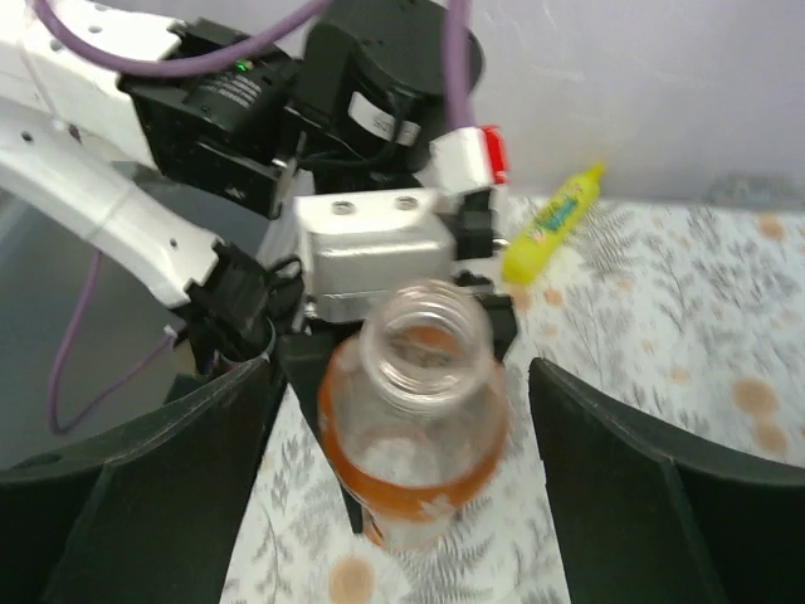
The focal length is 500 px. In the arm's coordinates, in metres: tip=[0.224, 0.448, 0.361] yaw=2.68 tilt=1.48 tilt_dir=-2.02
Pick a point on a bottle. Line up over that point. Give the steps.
Bottle: at (526, 257)
Going straight down, the gripper lands at: (398, 371)
Offset right in the image: about 0.107 m
Offset up in the image: about 0.286 m
Image right, in the arm's axes = (cos(yaw), sin(yaw)) = (cos(2.68), sin(2.68)) = (-0.895, 0.445)
Image up, in the arm's axes = (-sin(yaw), cos(yaw)) = (-0.445, -0.895)
Move = offset right * image right + offset up * image up = 0.107 * (-0.895, 0.445) + 0.286 * (-0.445, -0.895) = (-0.223, -0.208) m
New position = tip + move = (0.224, 0.448) + (-0.223, -0.208) = (0.001, 0.240) m
Length of the move = sqrt((-0.223)^2 + (-0.208)^2) = 0.305 m
Lined up to begin with (within 0.02 m)? 0.305 >= 0.02, so no
